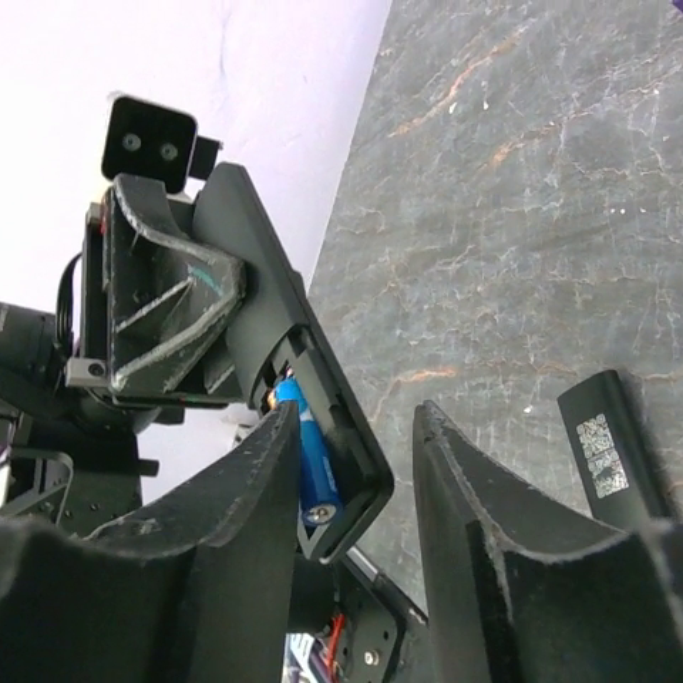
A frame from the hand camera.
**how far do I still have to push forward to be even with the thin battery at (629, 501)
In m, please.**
That'd be 0.048 m.

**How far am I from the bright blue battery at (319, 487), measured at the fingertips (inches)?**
The gap is 0.8 in.

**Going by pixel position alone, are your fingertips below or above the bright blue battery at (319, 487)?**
The fingertips appear above the bright blue battery at (319, 487) in the camera image.

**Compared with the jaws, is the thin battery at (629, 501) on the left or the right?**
Right, judging by the image.

